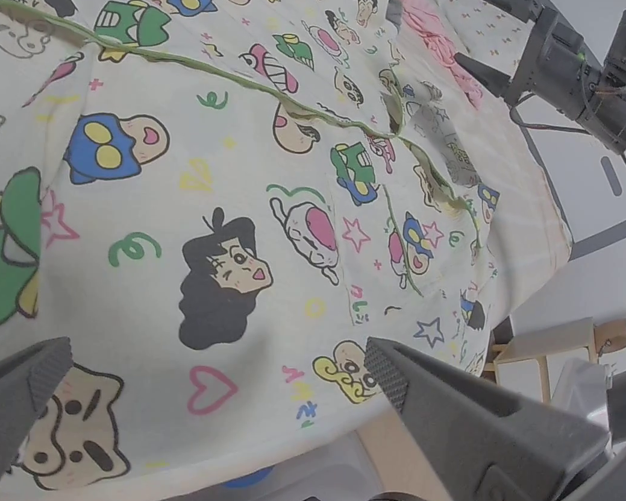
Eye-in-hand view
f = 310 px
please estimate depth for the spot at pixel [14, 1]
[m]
About 0.077m.
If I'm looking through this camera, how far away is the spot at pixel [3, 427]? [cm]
About 4.5cm.
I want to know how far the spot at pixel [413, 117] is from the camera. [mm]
About 362mm.
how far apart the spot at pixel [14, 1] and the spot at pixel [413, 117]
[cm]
About 39.7cm.
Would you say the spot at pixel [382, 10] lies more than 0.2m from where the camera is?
Yes.
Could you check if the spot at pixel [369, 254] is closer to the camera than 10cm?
No.
